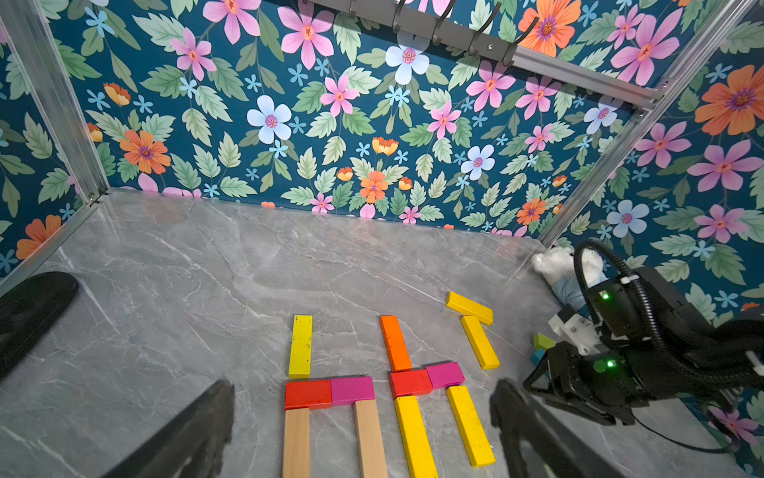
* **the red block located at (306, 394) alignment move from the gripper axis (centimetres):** left: 8.2, then down: 23.9
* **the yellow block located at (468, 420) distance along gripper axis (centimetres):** 16.7
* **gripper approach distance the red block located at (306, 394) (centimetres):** 16.6
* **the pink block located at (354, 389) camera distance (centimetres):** 37.2
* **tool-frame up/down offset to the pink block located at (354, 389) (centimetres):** down: 25.3
